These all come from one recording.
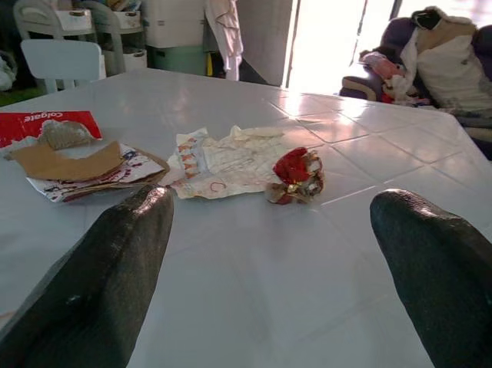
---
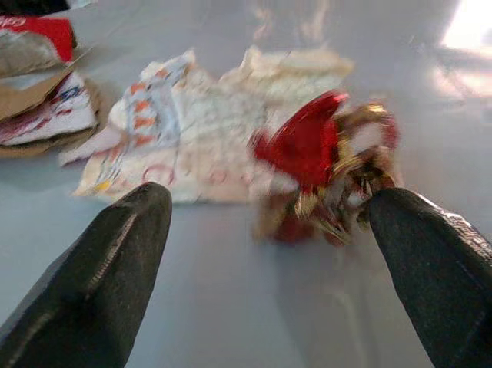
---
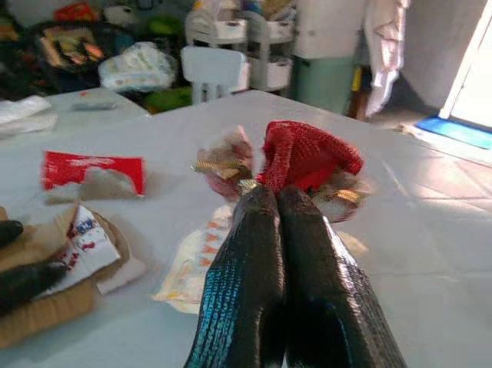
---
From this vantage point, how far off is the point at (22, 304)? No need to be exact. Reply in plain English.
The point at (22, 304) lies at roughly 23 centimeters from the camera.
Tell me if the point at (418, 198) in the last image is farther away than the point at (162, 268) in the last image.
yes
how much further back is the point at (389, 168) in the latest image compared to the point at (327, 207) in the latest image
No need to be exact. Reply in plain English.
Seen from the camera, the point at (389, 168) in the latest image lies further off than the point at (327, 207) in the latest image by about 34 centimeters.
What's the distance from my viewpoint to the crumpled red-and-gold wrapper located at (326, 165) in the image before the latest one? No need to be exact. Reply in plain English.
The range from the camera to the crumpled red-and-gold wrapper located at (326, 165) in the image before the latest one is 11 centimeters.
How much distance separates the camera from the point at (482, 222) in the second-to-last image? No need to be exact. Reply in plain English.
The distance from the camera to the point at (482, 222) in the second-to-last image is 14 centimeters.
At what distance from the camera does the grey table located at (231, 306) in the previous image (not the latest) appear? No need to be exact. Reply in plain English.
The estimated depth of the grey table located at (231, 306) in the previous image (not the latest) from the camera is 12 centimeters.
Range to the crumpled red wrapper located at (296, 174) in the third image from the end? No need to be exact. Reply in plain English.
From where the picture was taken, the crumpled red wrapper located at (296, 174) in the third image from the end is about 32 centimeters away.
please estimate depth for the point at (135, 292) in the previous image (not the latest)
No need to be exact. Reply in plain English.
From the lens, the point at (135, 292) in the previous image (not the latest) is about 7 centimeters away.
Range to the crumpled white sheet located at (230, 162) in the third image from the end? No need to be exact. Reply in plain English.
Along the camera's viewing axis, the crumpled white sheet located at (230, 162) in the third image from the end is 38 centimeters out.
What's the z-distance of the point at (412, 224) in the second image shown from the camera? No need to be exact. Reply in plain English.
The point at (412, 224) in the second image shown appears at a camera distance of 8 centimeters.
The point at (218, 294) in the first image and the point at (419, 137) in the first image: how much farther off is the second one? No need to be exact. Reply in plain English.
How much farther the point at (419, 137) in the first image is than the point at (218, 294) in the first image from the camera: 31 centimeters.
